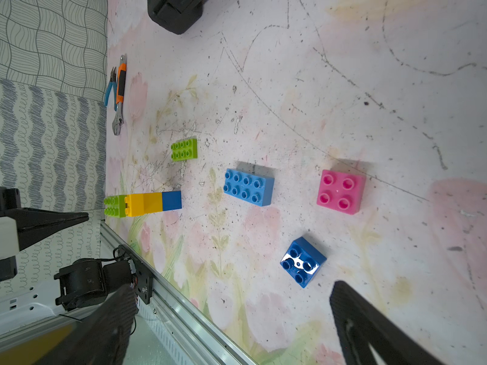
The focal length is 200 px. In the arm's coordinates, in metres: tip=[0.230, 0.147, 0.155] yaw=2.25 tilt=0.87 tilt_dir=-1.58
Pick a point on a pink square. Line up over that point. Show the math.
Pink square: pixel (340, 192)
Going straight down, the gripper lands at: (331, 239)
Offset right in the image ~ 0.015 m
Offset up in the image ~ 0.044 m
Image right, in the arm's axes = (cos(yaw), sin(yaw)) = (cos(2.25), sin(2.25)) = (-0.628, 0.778)
Image up, in the arm's axes = (-sin(yaw), cos(yaw)) = (-0.778, -0.628)
Move = offset right * image right + offset up * image up = 0.015 * (-0.628, 0.778) + 0.044 * (-0.778, -0.628) = (-0.044, -0.016) m
New position = tip + move = (0.230, 0.147) + (-0.044, -0.016) = (0.186, 0.131) m
Distance to move = sqrt((-0.044)**2 + (-0.016)**2) = 0.047 m
Lined up before moving (within 0.02 m)? 0.047 >= 0.02, so no
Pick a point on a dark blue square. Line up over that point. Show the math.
Dark blue square: pixel (303, 262)
Going straight down, the gripper lands at: (331, 239)
Offset right in the image ~ -0.019 m
Offset up in the image ~ -0.021 m
Image right, in the arm's axes = (cos(yaw), sin(yaw)) = (cos(2.25), sin(2.25)) = (-0.628, 0.778)
Image up, in the arm's axes = (-sin(yaw), cos(yaw)) = (-0.778, -0.628)
Move = offset right * image right + offset up * image up = -0.019 * (-0.628, 0.778) + (-0.021) * (-0.778, -0.628) = (0.028, -0.002) m
New position = tip + move = (0.230, 0.147) + (0.028, -0.002) = (0.258, 0.145) m
Distance to move = sqrt(0.028**2 + (-0.002)**2) = 0.028 m
Lined up before moving (within 0.02 m)? 0.028 >= 0.02, so no
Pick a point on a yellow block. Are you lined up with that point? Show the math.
Yellow block: pixel (144, 204)
Going straight down, the gripper lands at: (331, 239)
Offset right in the image ~ -0.250 m
Offset up in the image ~ 0.022 m
Image right, in the arm's axes = (cos(yaw), sin(yaw)) = (cos(2.25), sin(2.25)) = (-0.628, 0.778)
Image up, in the arm's axes = (-sin(yaw), cos(yaw)) = (-0.778, -0.628)
Move = offset right * image right + offset up * image up = -0.250 * (-0.628, 0.778) + 0.022 * (-0.778, -0.628) = (0.140, -0.208) m
New position = tip + move = (0.230, 0.147) + (0.140, -0.208) = (0.370, -0.061) m
Distance to move = sqrt(0.140**2 + (-0.208)**2) = 0.251 m
Lined up (within 0.02 m)? 0.251 >= 0.02, so no
